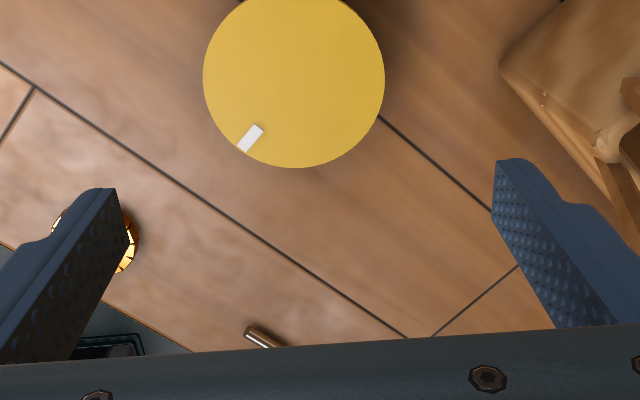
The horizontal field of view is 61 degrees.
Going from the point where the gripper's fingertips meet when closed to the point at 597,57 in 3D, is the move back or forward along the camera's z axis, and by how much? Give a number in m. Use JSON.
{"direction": "forward", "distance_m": 0.088}

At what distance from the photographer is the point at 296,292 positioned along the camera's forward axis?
40.8 centimetres

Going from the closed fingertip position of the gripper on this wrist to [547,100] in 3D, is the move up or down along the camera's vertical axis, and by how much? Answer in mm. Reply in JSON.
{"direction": "up", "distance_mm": 49}

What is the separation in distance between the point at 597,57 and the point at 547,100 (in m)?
0.03

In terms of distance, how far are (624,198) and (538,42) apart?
0.462 ft

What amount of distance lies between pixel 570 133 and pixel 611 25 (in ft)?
0.19

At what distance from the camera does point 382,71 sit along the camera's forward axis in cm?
29.2

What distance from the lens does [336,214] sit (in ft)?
1.24

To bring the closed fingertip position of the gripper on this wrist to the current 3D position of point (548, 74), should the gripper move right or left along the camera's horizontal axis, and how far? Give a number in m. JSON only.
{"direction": "right", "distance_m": 0.119}

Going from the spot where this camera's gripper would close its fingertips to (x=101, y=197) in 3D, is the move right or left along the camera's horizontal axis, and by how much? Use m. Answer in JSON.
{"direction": "left", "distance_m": 0.058}

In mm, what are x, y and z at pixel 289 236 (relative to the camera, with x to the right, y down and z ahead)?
(-22, 26, 385)

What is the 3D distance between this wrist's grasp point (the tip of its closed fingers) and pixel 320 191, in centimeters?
20.5

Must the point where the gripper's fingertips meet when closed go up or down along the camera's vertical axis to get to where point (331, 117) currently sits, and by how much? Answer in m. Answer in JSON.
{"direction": "up", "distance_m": 0.047}

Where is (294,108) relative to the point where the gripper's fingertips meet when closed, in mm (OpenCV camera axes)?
(-10, -51, 136)

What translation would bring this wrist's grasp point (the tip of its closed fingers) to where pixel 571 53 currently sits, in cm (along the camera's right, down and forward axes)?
(12.9, -7.4, 10.7)

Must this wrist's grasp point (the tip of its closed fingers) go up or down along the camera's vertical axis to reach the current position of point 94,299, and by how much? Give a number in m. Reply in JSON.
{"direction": "down", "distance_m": 0.025}

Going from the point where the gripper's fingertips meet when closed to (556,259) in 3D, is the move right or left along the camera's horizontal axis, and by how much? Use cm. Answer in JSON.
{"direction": "right", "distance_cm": 5.5}

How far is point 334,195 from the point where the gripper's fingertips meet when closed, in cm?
20.8

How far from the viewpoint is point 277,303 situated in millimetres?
413

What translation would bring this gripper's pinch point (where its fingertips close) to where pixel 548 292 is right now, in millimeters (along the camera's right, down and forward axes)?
(56, 20, -40)
